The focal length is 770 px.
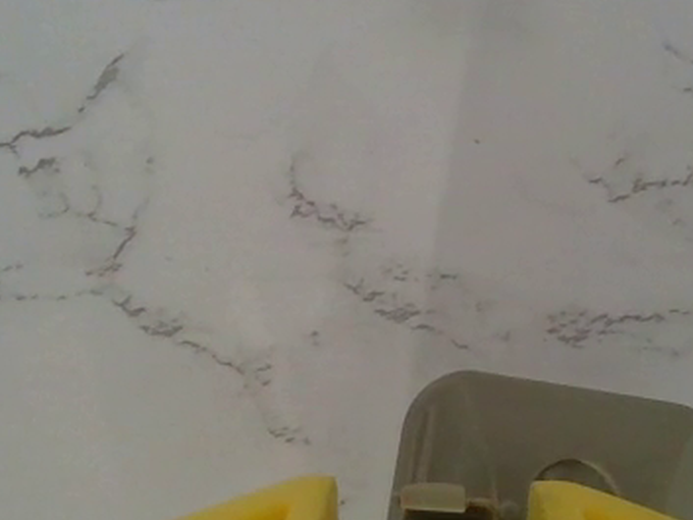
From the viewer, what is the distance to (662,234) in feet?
0.44

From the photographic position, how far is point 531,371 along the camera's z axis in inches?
5.04

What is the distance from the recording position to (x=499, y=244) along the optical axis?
136 mm

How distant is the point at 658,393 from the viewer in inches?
4.91

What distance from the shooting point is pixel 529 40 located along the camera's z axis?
0.15 meters

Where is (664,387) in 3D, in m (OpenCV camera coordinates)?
(0.054, 0.022, 0.125)

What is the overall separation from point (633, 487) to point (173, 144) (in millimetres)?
100

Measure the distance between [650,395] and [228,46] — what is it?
0.10m

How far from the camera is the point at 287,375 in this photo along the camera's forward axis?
132mm

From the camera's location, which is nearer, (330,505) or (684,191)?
(330,505)

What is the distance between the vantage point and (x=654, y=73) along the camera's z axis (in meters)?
0.14

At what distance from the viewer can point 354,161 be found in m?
0.14

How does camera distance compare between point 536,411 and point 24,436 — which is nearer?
point 536,411

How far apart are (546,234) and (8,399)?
0.318ft

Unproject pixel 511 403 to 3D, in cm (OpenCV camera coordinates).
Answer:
(2.4, 2.1, 10.8)

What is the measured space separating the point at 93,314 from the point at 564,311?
0.269 ft

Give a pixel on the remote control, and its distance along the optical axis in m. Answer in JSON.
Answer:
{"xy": [560, 446], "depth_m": 0.103}
